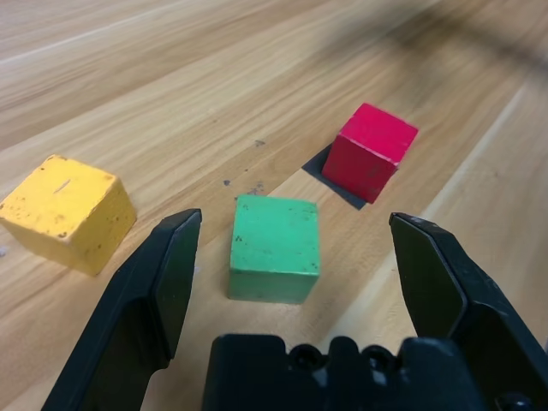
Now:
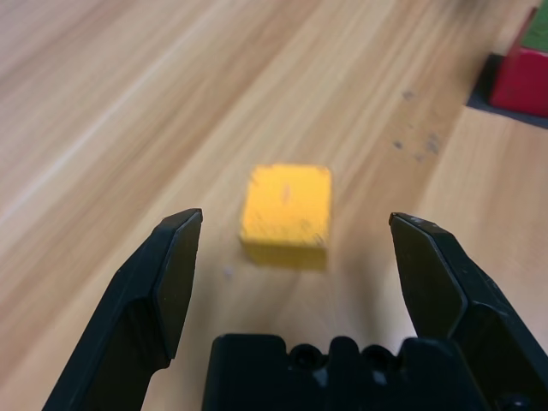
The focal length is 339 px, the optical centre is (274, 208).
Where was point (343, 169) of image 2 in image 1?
[166, 188]
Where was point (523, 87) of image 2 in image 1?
[341, 165]
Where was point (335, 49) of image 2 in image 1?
[222, 85]
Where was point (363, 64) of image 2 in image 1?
[238, 106]
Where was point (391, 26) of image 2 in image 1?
[279, 84]
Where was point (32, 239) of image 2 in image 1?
out of view
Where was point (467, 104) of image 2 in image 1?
[302, 166]
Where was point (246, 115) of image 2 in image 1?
[110, 114]
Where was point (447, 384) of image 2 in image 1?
on the gripper
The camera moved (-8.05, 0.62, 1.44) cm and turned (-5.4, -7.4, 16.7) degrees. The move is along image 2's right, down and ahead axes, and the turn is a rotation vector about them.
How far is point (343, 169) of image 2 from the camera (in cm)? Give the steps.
Same point in image 1: (166, 188)
Lens distortion: small
Corrected for the turn = (166, 188) rotated by (5.4, 7.4, -16.7) degrees = (206, 182)
Parallax in x = 206 - 343 = -137 px
Pixels from centre = 206 - 274 = -68 px
Depth = (focal length * move right - pixels from centre * move ahead) / parallax = (339 * (-8.05) - (-68) * 1.44) / (-137) = (-2728.95 - (-97.92)) / (-137) = -2631.03 / (-137) = 19.2 cm
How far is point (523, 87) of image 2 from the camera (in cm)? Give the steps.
Same point in image 1: (341, 165)
Lens distortion: small
Corrected for the turn = (341, 165) rotated by (5.4, 7.4, -16.7) degrees = (368, 105)
Parallax in x = 368 - 523 = -155 px
Pixels from centre = 368 - 274 = 94 px
Depth = (focal length * move right - pixels from centre * move ahead) / parallax = (339 * (-8.05) - 94 * 1.44) / (-155) = (-2728.95 - 135.36) / (-155) = -2864.31 / (-155) = 18.5 cm
